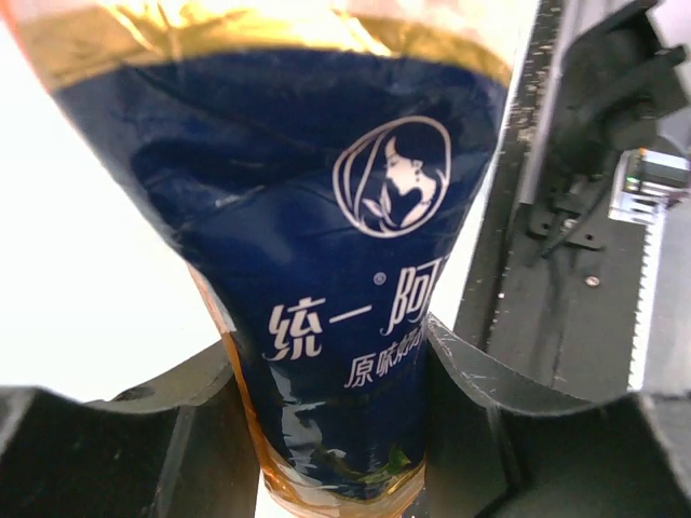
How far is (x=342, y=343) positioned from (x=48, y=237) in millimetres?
513

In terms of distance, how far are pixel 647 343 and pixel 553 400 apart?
1.230ft

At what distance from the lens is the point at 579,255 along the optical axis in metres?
0.392

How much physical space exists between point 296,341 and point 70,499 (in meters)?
0.037

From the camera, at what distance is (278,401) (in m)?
0.086

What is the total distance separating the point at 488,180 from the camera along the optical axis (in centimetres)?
43.5

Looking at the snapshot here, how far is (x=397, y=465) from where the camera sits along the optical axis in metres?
0.103

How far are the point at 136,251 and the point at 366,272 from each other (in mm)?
444

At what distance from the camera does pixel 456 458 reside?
0.269 feet

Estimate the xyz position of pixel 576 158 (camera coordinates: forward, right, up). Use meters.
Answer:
(0.392, 0.212, 0.098)

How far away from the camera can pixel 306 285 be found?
0.065 metres

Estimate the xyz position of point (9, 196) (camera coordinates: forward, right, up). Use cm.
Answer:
(48.5, -39.5, 7.6)

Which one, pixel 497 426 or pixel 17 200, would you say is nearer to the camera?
pixel 497 426

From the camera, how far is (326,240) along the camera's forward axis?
0.061 meters

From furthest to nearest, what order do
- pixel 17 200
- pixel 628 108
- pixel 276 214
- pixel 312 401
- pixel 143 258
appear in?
pixel 17 200, pixel 143 258, pixel 628 108, pixel 312 401, pixel 276 214

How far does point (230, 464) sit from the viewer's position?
84 millimetres

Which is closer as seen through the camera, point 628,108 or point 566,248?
point 628,108
